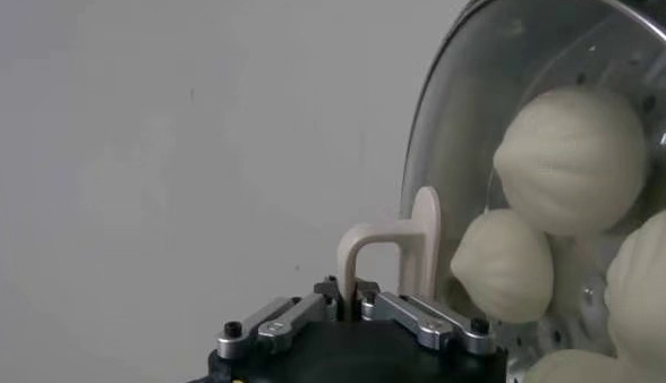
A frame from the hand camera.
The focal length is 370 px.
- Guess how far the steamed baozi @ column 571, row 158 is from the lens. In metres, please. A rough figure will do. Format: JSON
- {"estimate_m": 0.17}
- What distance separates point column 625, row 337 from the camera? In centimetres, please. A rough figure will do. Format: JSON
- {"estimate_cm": 13}
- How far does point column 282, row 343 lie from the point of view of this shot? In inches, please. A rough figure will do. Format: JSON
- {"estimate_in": 6}
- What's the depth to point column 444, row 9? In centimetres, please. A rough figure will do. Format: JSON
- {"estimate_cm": 47}
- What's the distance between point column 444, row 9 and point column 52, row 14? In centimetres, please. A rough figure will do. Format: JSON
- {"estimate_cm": 49}
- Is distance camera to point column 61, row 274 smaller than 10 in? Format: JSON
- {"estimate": false}
